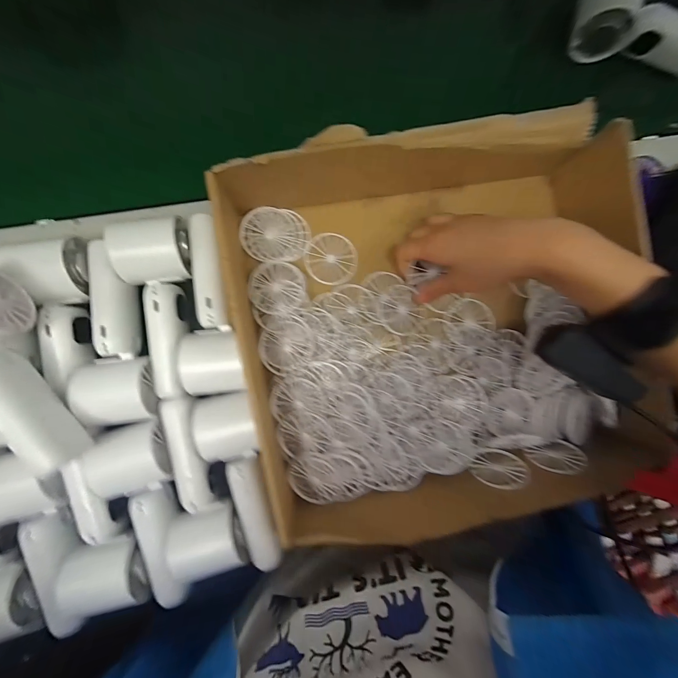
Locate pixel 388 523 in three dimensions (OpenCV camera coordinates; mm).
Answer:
(45, 170, 276)

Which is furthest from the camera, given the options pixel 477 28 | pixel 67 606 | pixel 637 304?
pixel 477 28

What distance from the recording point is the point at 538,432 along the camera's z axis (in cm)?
30.2

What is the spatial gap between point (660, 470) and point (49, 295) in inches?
21.68

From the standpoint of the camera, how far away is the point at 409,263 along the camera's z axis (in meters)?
0.295

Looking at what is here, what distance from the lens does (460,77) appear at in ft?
2.364

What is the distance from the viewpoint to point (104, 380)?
238 millimetres

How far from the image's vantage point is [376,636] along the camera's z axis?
0.713 feet

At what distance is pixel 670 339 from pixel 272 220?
0.315 m

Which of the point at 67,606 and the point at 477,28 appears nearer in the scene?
the point at 67,606

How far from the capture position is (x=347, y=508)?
11.31 inches

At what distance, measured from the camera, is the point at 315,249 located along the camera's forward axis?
0.999 feet

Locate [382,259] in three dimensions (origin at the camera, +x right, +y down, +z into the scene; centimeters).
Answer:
(5.0, -9.3, 35.2)

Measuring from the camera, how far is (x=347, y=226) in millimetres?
348

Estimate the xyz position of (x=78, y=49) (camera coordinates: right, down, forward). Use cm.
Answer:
(-48.7, -54.2, 57.5)

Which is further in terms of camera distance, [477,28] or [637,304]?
[477,28]

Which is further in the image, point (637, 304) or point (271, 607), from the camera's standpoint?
point (271, 607)

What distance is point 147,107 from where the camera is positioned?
2.248 feet

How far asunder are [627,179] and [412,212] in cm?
17.8

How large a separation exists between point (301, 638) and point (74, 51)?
95.3 centimetres

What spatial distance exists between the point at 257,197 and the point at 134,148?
0.654 meters

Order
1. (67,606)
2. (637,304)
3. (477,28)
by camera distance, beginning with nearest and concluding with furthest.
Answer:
1. (637,304)
2. (67,606)
3. (477,28)

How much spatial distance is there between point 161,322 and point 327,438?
179mm
